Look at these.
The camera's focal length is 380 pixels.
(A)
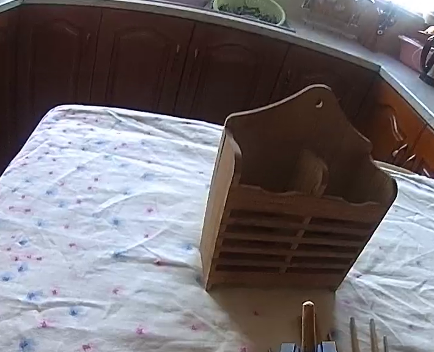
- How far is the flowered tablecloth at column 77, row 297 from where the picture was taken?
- It's 12 in away.
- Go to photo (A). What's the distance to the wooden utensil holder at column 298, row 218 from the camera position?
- Its depth is about 12 in.
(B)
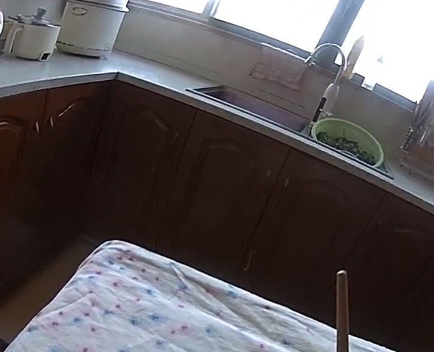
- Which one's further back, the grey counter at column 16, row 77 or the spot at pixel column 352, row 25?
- That would be the spot at pixel column 352, row 25.
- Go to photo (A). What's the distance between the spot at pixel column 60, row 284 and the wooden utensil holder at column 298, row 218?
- They're about 8 in apart.
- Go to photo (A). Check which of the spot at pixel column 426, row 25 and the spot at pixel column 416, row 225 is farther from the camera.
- That's the spot at pixel column 426, row 25.
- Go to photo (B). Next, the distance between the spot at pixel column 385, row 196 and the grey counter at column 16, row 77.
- About 47 in apart.
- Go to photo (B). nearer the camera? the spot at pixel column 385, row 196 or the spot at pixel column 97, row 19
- The spot at pixel column 385, row 196, I think.
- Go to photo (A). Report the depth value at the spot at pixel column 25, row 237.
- 14 in, roughly.
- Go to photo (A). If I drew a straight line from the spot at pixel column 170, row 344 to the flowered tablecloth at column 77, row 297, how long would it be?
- My estimate is 4 in.
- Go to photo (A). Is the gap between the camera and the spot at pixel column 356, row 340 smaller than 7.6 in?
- nope
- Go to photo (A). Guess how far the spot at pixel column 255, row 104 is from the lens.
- Approximately 57 in.
